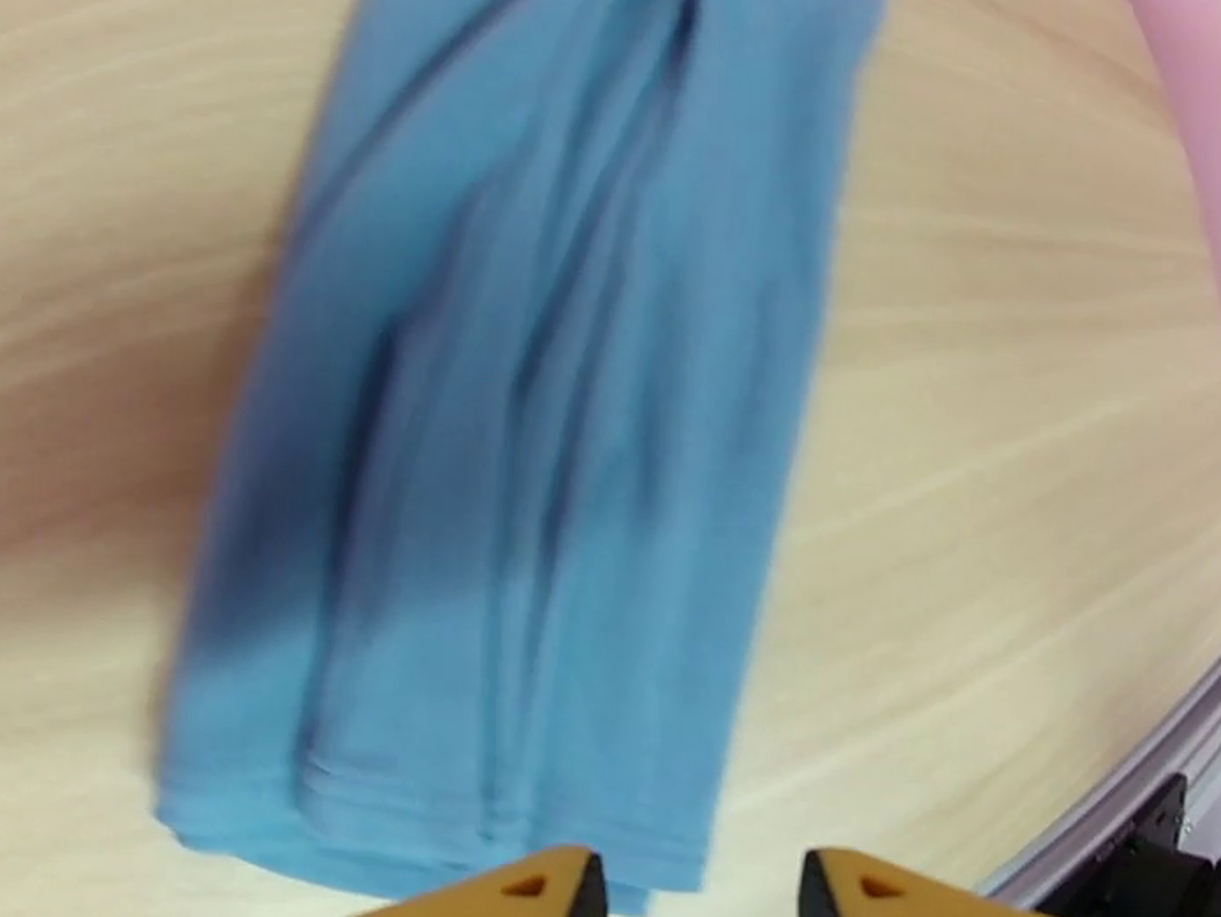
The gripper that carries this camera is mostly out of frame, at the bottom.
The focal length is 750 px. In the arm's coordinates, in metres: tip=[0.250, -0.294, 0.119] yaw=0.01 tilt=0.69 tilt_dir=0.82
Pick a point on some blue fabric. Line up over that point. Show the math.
Blue fabric: pixel (479, 585)
Going straight down, the gripper lands at: (497, 704)
Error right in the image ≈ -0.005 m
Error up in the image ≈ 0.031 m
Image right, in the arm's axes = (cos(yaw), sin(yaw)) = (cos(0.01), sin(0.01)) = (1.000, 0.010)
Image up, in the arm's axes = (-sin(yaw), cos(yaw)) = (-0.010, 1.000)
Move = error right × image right + error up × image up = -0.005 × (1.000, 0.010) + 0.031 × (-0.010, 1.000) = (-0.005, 0.031) m
Goal = tip + move = (0.250, -0.294) + (-0.005, 0.031) = (0.245, -0.263) m
Distance to move = √((-0.005)² + 0.031²) = 0.031 m
Lined up before the move (within 0.02 m)? 0.031 ≥ 0.02, so no
